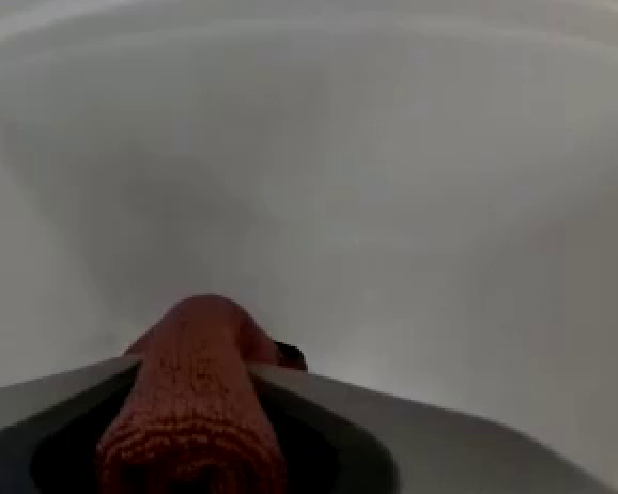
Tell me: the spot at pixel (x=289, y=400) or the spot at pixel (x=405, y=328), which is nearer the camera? the spot at pixel (x=289, y=400)
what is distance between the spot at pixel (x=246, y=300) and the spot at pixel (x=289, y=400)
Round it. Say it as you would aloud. eleven centimetres
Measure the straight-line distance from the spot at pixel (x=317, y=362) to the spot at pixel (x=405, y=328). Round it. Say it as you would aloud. five centimetres
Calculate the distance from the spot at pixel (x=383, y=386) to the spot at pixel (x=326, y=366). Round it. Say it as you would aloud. three centimetres
